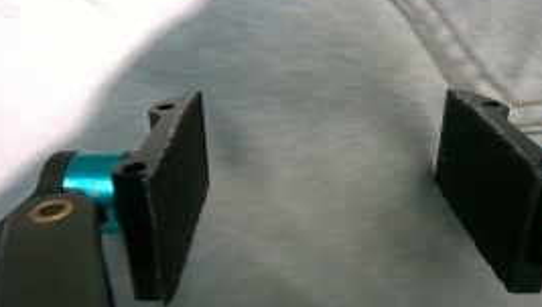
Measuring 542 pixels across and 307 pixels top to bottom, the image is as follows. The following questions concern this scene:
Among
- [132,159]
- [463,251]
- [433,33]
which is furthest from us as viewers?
[433,33]

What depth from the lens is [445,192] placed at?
10.3 cm

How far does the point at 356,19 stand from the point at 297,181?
61 millimetres

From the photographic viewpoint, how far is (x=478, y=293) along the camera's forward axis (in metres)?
0.12

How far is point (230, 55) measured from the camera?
0.15 m

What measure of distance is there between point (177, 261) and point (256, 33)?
91 mm

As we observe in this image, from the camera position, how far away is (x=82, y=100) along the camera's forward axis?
0.486 feet

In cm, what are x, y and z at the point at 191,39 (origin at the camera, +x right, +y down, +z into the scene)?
(-2.7, -3.9, 15.3)

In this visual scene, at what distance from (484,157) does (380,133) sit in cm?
5.2

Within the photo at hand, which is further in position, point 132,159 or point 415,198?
point 415,198

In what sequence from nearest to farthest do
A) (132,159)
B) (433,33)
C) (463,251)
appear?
(132,159) → (463,251) → (433,33)

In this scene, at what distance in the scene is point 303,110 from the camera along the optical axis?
5.51 inches

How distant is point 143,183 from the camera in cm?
7.4

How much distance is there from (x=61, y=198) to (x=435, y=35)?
0.12 meters

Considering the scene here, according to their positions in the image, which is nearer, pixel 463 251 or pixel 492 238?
pixel 492 238

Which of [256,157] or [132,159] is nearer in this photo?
[132,159]

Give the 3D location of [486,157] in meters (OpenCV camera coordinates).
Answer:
(0.042, 0.001, 0.084)

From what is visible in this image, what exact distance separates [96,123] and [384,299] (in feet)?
0.34

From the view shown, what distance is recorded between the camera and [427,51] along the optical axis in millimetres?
142

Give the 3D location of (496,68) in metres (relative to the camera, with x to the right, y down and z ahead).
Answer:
(0.072, -0.027, 0.137)

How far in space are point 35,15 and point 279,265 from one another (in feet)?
0.42

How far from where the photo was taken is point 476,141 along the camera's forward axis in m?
0.09

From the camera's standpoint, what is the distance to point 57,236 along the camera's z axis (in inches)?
2.57
